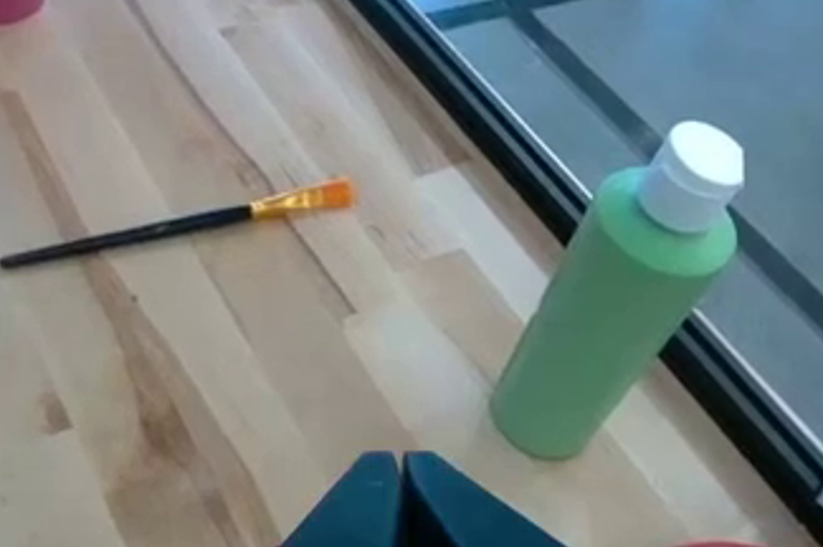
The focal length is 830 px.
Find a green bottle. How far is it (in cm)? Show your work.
Position in the image: (654, 241)
Opposite edges: (569, 251), (675, 329)
Size in pixels = sqrt((675 - 569)^2 + (329 - 251)^2) = 132 px
Real size: about 4.6 cm
Distance from the camera = focal length * real size / size in pixels = 830 * 4.6 / 132 = 28.9 cm
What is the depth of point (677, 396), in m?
0.403
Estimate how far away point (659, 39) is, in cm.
206.4
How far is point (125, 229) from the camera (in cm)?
42.2
